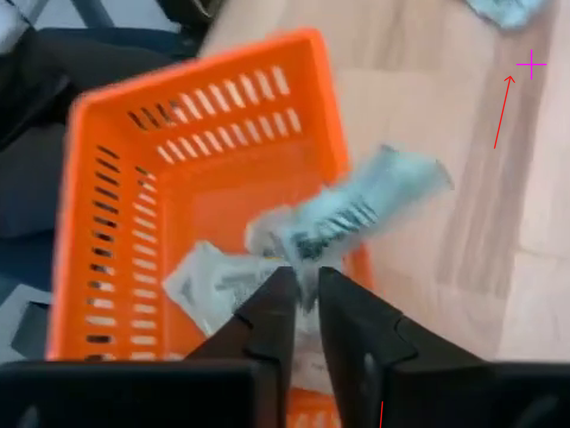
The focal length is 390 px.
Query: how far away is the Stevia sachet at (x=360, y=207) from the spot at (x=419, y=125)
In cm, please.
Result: 9.9
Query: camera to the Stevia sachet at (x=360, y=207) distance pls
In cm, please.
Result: 10.2
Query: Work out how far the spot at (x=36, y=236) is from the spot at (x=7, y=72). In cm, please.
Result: 21.9
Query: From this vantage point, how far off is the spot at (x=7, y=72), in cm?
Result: 49.2
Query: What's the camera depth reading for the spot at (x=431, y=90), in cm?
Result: 18.7
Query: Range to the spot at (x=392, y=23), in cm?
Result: 20.6
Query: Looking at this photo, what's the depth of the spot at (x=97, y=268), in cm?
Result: 15.1
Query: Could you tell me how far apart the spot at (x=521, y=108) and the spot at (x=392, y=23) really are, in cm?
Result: 7.9
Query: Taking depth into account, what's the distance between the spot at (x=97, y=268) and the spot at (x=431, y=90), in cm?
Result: 17.0
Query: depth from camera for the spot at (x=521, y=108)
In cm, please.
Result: 17.3
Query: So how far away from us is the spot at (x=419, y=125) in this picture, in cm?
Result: 18.3
